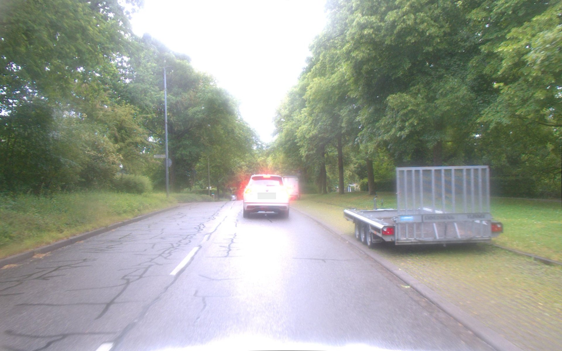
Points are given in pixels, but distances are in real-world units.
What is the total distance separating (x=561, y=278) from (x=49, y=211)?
1313cm

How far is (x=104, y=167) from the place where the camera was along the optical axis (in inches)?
885

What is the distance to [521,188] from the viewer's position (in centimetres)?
2665

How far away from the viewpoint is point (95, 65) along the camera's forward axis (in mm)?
15173

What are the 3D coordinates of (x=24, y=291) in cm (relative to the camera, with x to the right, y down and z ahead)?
(-373, 162, 675)

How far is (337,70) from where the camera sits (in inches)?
1011

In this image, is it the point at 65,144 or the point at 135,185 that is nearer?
the point at 65,144

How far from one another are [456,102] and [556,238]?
10.2m

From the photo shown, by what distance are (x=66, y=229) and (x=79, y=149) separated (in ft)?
20.3

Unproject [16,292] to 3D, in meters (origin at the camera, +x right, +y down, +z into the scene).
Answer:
(-3.86, 1.64, 6.77)

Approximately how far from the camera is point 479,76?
1974cm

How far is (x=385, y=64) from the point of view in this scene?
2006 centimetres

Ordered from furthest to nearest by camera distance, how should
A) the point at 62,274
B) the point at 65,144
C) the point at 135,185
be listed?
1. the point at 135,185
2. the point at 65,144
3. the point at 62,274

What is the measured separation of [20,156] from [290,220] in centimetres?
1000

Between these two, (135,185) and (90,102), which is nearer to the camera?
(90,102)

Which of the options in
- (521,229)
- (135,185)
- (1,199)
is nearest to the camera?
(521,229)

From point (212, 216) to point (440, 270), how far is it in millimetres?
13231

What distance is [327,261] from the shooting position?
8.59 metres

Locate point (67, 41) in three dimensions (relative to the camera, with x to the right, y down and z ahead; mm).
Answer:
(-4853, -2775, 10511)

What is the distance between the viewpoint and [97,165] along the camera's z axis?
22079mm

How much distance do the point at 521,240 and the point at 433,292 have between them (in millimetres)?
4195

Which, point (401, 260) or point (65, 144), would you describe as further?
point (65, 144)

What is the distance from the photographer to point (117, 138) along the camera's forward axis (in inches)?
1069
